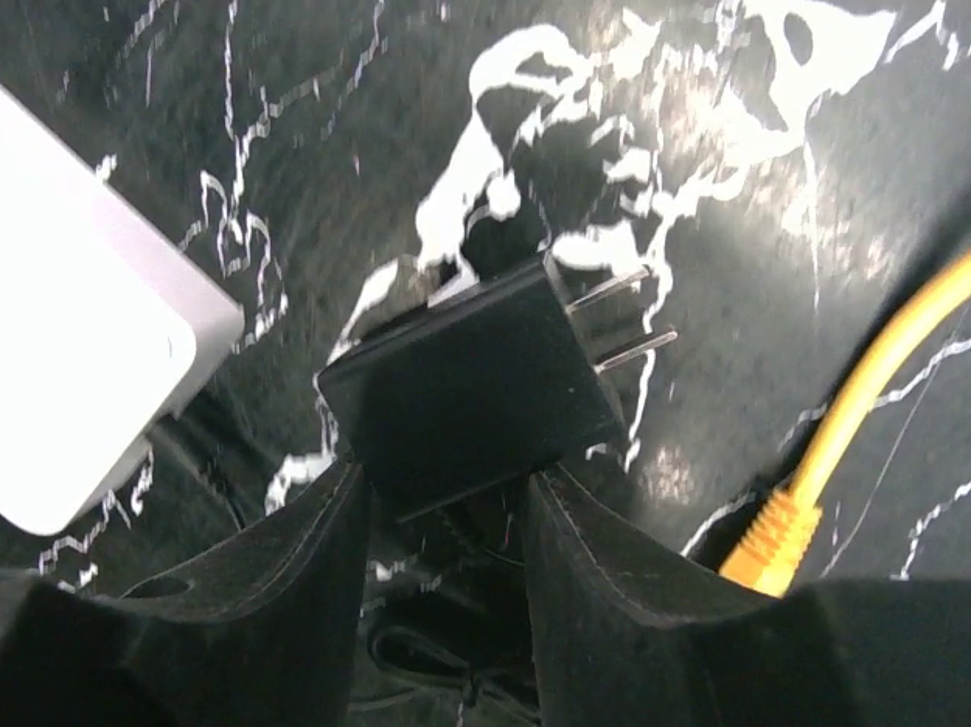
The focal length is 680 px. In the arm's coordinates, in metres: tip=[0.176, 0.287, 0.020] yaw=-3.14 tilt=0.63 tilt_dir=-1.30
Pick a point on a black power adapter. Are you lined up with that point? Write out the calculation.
Black power adapter: at (469, 387)
Where the gripper would land, going straight down: (417, 456)
Offset right in the image ~ 0.014 m
Offset up in the image ~ 0.022 m
Image right, in the arm's axes = (cos(yaw), sin(yaw)) = (cos(-3.14), sin(-3.14)) = (-1.000, -0.002)
Image up, in the arm's axes = (-sin(yaw), cos(yaw)) = (0.002, -1.000)
Move = offset right * image right + offset up * image up = 0.014 * (-1.000, -0.002) + 0.022 * (0.002, -1.000) = (-0.014, -0.022) m
Goal = tip + move = (0.176, 0.287) + (-0.014, -0.022) = (0.162, 0.265) m
Length of the move = sqrt((-0.014)**2 + (-0.022)**2) = 0.026 m
Lined up (within 0.02 m)? 0.026 >= 0.02, so no
